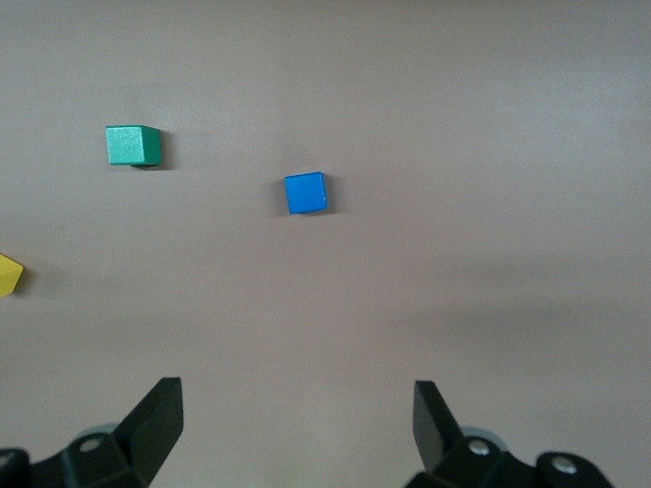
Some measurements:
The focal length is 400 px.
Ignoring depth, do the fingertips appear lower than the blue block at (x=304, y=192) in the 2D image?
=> yes
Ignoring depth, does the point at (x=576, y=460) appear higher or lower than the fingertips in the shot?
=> lower
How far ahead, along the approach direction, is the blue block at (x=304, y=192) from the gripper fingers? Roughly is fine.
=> 37cm
